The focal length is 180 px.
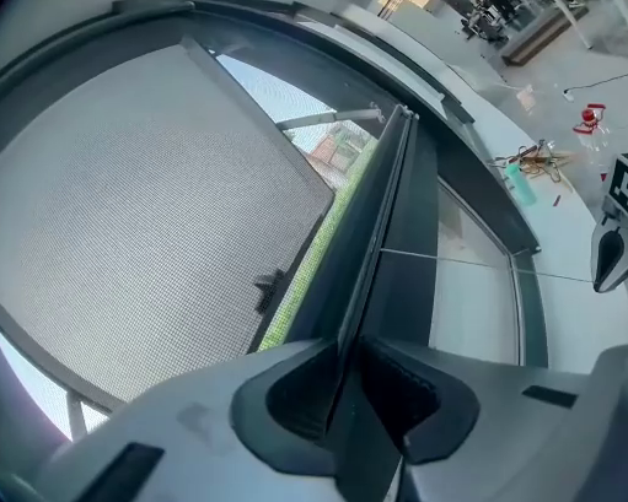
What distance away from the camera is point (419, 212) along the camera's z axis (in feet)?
0.596

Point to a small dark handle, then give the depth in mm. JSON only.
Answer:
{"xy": [270, 291], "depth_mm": 458}

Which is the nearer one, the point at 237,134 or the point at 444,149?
the point at 444,149

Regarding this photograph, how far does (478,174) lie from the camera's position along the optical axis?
14.58 inches

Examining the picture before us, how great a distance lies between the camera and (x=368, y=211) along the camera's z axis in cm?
14.1

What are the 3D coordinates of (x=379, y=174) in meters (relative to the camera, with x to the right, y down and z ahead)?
(0.060, -0.073, 0.160)

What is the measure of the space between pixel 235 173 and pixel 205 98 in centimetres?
25.3

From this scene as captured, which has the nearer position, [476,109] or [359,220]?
[359,220]

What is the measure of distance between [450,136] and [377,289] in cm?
47.9

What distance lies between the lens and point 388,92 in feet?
1.068

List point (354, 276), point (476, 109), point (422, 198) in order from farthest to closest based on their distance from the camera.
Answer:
1. point (476, 109)
2. point (422, 198)
3. point (354, 276)

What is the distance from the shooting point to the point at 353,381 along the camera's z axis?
3.77 inches

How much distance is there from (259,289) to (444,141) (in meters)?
0.594

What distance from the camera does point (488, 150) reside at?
875 mm

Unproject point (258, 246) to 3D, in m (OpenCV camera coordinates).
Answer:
(-0.140, -0.012, 0.469)

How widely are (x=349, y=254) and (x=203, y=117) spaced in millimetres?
561

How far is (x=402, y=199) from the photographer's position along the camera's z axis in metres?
0.156

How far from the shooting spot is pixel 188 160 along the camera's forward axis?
1.268 feet
